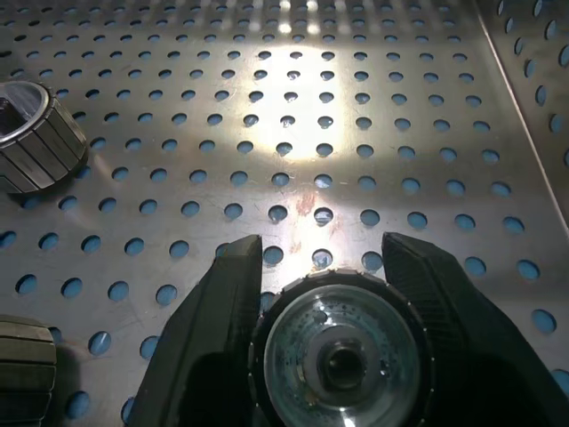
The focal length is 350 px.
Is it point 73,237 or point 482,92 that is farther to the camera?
point 482,92

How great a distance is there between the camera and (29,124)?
0.456 ft

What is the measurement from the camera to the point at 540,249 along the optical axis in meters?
0.131

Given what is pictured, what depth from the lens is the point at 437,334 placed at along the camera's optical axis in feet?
0.228

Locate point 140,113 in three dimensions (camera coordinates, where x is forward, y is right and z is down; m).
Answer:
(0.180, -0.075, -0.054)

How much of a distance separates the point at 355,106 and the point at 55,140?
5.54 inches

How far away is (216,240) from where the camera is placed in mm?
139

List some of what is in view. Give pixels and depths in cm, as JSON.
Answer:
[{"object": "roller", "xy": [342, 355], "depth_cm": 7.1}]

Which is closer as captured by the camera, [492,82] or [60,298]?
[60,298]

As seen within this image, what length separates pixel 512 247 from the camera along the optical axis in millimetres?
133

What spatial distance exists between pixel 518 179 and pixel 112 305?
17.3 cm

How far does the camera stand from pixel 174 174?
157 millimetres

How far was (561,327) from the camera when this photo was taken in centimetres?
11.5

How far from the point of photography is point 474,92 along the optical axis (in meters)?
0.179

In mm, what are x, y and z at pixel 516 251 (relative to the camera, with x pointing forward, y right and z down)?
(132, 89, 13)

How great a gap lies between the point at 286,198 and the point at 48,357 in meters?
0.100

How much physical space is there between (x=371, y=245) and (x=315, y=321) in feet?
0.221

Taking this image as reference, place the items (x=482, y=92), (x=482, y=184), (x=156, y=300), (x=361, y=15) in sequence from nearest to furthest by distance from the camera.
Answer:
(x=156, y=300)
(x=482, y=184)
(x=482, y=92)
(x=361, y=15)
